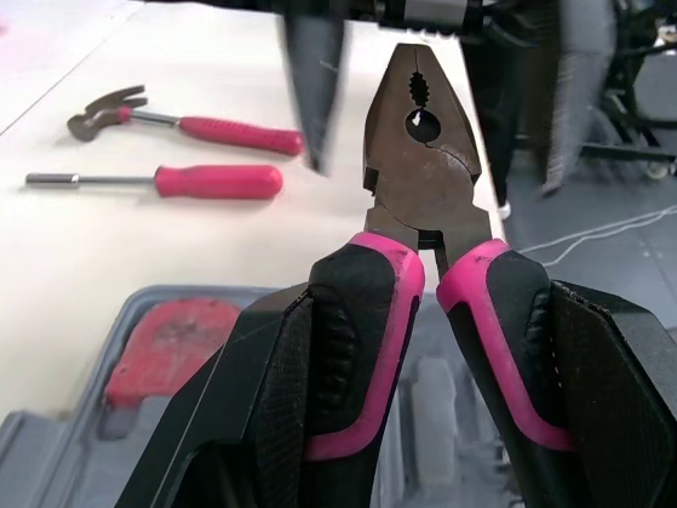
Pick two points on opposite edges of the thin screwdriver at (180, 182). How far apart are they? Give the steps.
True size ≈ 18.0 cm
Edges: (26, 182), (282, 182)
Apparent size = 282 - 26 = 256 px
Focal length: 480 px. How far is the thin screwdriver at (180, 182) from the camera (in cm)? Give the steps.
Depth = focal length × true size / apparent size = 480 × 18.0 / 256 = 33.8 cm
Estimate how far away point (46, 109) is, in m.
0.407
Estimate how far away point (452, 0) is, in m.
0.136
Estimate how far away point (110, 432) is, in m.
0.212
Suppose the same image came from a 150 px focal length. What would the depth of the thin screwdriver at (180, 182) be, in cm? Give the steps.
Depth = focal length × true size / apparent size = 150 × 18.0 / 256 = 10.5 cm
